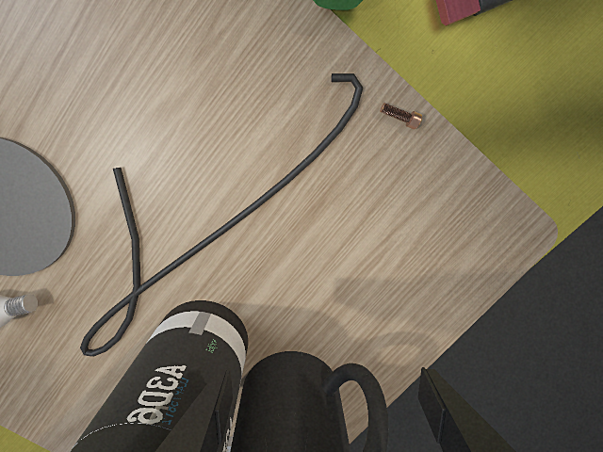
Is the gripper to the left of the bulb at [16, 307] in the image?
No
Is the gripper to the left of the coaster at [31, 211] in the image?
No
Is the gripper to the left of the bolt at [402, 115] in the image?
Yes
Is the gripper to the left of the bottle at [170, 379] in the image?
No
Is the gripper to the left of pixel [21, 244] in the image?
No
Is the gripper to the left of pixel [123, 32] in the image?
No
